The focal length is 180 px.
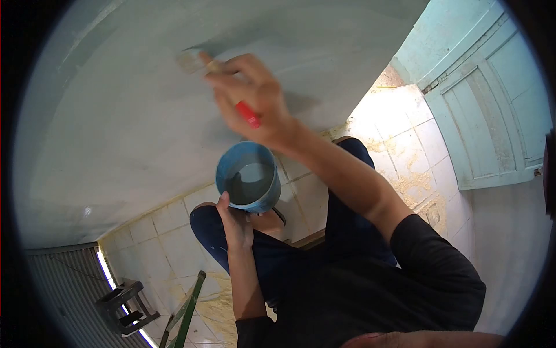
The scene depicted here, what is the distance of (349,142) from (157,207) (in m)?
1.085

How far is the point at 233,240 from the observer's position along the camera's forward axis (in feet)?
1.121

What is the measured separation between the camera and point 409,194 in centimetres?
88.0

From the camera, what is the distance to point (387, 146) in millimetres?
922

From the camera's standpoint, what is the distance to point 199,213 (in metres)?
0.400

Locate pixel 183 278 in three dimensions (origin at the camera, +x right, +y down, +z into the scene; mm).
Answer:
(-640, 652, 848)

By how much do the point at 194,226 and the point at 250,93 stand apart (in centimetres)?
36.8

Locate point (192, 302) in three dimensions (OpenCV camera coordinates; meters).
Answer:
(-0.440, 0.608, 0.600)

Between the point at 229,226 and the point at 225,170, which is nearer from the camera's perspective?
the point at 229,226

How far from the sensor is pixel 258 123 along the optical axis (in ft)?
0.636

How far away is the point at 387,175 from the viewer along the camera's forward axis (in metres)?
0.906

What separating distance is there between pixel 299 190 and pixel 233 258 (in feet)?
1.946

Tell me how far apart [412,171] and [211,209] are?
1083 mm

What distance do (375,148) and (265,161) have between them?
2.422ft

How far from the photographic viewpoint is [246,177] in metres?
0.468

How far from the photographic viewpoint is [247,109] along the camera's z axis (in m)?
0.188

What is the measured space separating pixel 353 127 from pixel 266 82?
87.9cm

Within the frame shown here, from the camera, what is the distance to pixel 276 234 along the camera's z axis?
782 mm

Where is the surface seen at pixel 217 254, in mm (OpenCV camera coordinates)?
(-171, 200, 392)
